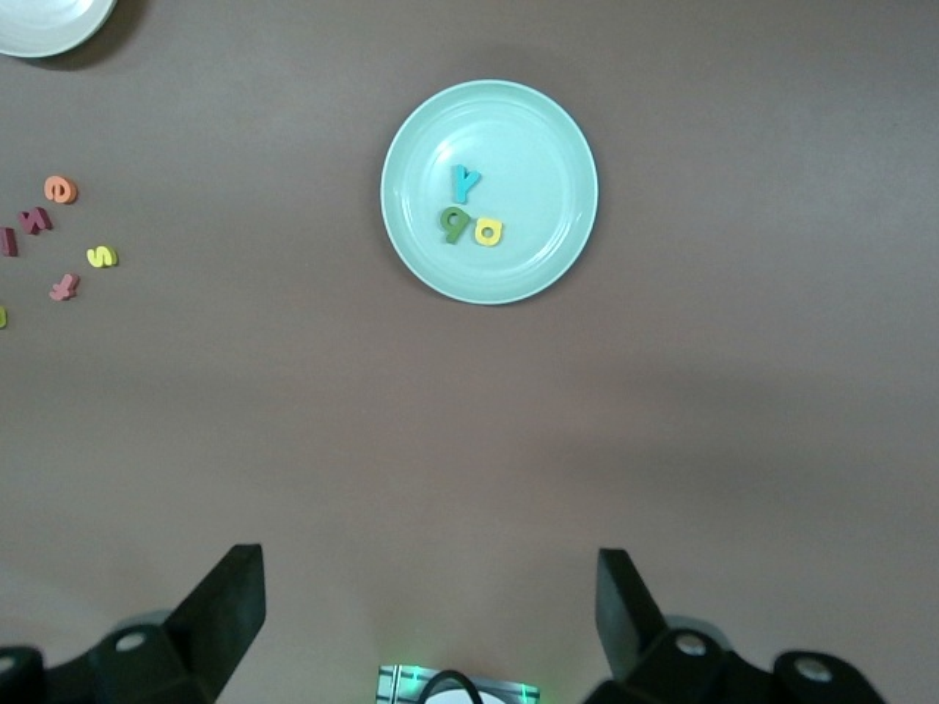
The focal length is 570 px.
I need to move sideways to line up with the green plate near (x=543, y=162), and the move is 0.080 metres right.
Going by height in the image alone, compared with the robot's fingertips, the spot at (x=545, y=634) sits lower.
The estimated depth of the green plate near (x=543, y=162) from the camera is 0.526 metres.
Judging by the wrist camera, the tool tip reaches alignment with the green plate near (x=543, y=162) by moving up.
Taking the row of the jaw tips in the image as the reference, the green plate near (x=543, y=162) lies above it.
